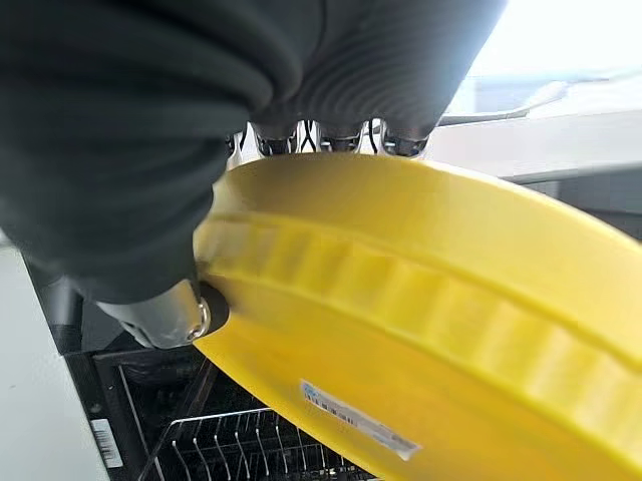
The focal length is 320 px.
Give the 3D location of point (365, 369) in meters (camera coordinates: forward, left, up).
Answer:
(0.128, -0.024, -0.046)

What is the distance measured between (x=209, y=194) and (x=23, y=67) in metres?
0.034

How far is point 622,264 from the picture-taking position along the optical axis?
0.214 ft

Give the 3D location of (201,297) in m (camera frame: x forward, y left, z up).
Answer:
(0.095, 0.032, -0.012)

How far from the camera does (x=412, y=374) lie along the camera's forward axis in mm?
76

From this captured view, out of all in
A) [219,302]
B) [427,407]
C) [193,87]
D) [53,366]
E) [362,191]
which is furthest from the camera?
[53,366]

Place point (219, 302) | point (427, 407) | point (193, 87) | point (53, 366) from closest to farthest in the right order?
point (193, 87), point (219, 302), point (427, 407), point (53, 366)

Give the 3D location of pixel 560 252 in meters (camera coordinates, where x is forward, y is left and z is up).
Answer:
(0.065, -0.052, 0.001)

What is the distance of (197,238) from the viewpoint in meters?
0.096

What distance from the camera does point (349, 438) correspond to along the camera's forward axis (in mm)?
206

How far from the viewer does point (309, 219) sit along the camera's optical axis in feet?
0.250

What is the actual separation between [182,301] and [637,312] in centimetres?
10.2

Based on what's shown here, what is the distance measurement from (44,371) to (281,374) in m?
0.238

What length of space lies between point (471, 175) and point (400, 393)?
0.101 meters

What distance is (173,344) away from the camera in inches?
3.75

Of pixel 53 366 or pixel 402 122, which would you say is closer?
pixel 402 122

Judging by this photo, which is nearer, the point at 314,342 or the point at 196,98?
the point at 196,98

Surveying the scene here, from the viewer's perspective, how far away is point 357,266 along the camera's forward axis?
6.9cm

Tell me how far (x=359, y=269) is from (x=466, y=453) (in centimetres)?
15.2

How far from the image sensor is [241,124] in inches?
2.40

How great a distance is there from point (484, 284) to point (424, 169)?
0.029 m

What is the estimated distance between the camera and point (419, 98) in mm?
80

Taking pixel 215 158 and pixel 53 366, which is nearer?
pixel 215 158
